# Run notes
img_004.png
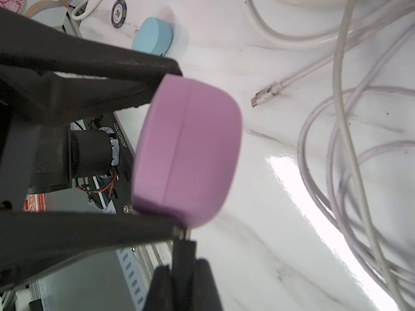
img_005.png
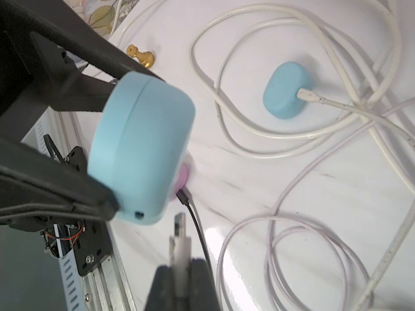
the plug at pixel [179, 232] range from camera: 9.5 cm
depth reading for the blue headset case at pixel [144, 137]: 8.2 cm
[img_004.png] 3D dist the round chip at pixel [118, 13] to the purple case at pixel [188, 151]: 41.0 cm
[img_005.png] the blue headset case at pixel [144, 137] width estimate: 2.5 cm
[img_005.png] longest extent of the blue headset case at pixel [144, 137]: 4.1 cm
